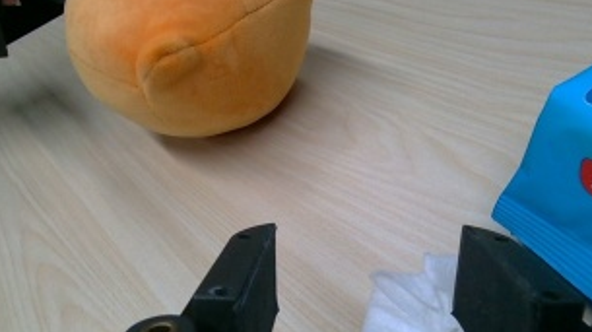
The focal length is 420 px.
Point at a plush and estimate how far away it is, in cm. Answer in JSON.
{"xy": [187, 57], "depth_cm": 19.4}
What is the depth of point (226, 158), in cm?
25.2
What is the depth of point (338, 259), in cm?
18.6
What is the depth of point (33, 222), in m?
0.260
